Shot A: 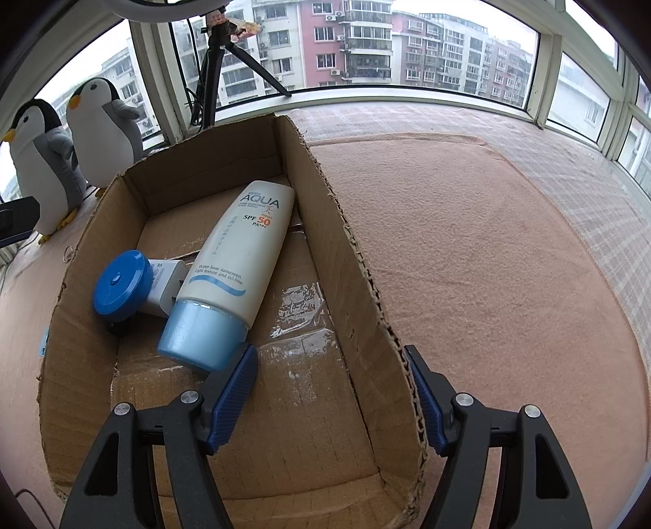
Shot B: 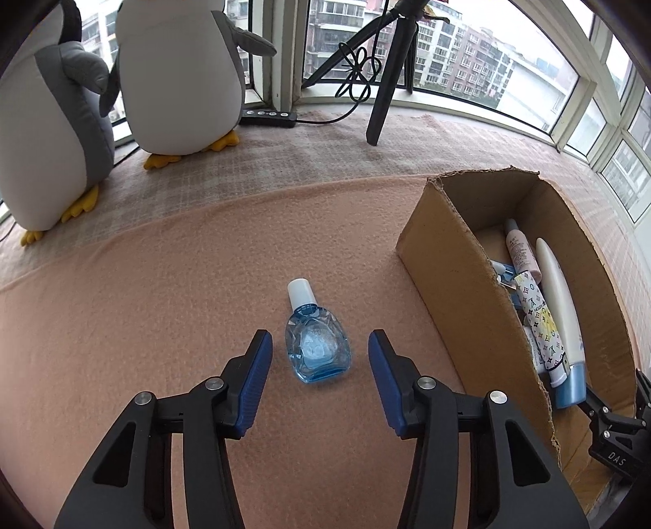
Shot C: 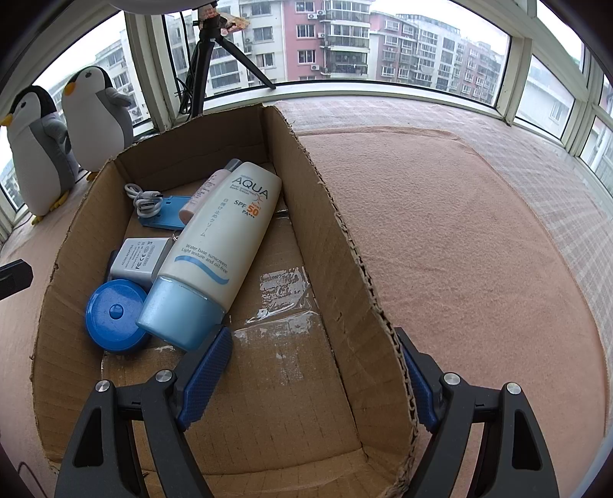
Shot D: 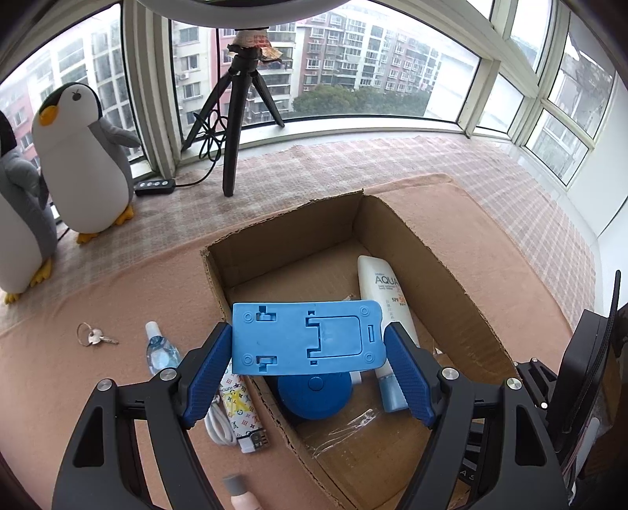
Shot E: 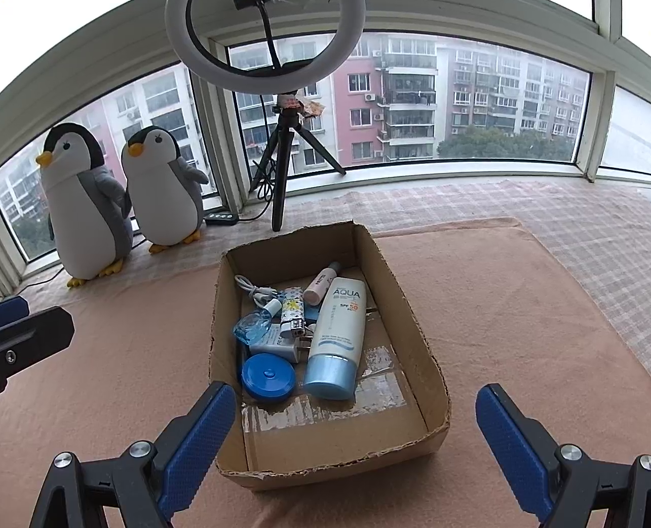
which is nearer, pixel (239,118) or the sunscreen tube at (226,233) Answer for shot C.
The sunscreen tube at (226,233).

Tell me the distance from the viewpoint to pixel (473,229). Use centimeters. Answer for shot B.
17.6 cm.

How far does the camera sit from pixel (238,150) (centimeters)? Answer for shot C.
19.7 cm.

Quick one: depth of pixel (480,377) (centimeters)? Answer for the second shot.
10.3 cm.

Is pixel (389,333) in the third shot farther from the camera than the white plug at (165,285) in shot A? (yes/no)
No.

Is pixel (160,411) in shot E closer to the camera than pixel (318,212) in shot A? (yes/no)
No.

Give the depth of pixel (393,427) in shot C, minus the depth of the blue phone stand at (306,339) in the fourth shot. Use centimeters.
-4.7 cm.

